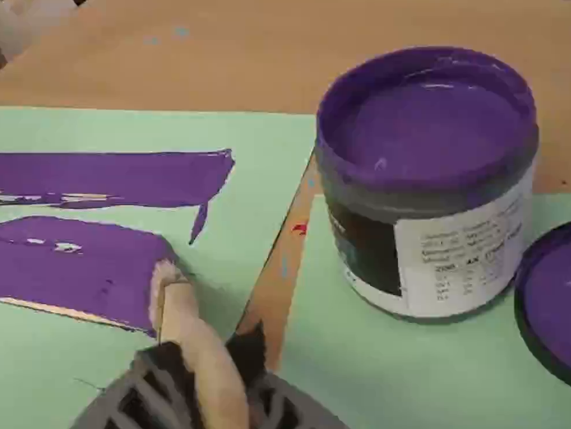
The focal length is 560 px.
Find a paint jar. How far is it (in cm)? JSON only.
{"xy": [430, 136], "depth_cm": 18.6}
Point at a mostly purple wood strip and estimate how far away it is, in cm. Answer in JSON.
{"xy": [91, 268], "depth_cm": 28.2}
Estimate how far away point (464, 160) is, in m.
0.17
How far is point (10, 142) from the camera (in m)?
0.39
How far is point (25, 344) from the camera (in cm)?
26.1
